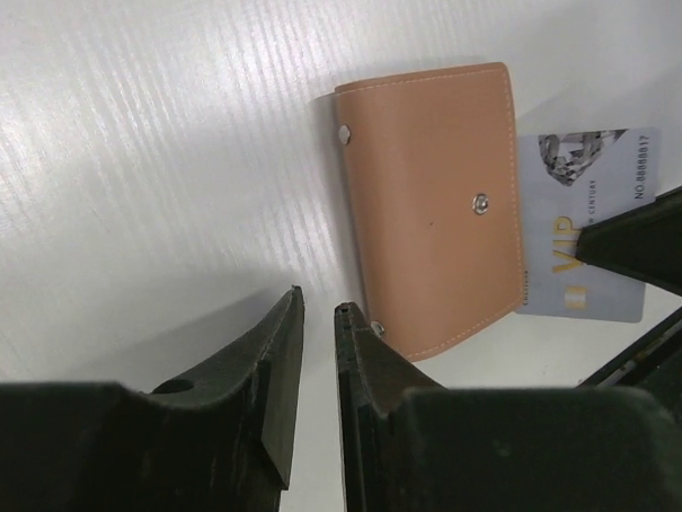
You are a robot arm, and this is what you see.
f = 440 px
In this photo, of point x=578, y=152 and point x=219, y=254, the one closer to the camera is point x=219, y=254.
In this photo, of point x=265, y=203 and point x=331, y=393, the one closer to the camera is point x=265, y=203.
In this photo, of point x=301, y=3 and point x=77, y=103, the one closer to the camera is point x=77, y=103.
In the real scene, point x=219, y=254 and point x=281, y=257 are separated by 22 mm, point to point.
The distance from the camera to point x=281, y=257 is 159 mm.
The distance separating point x=301, y=3 and point x=77, y=103 is roughly 78 mm.
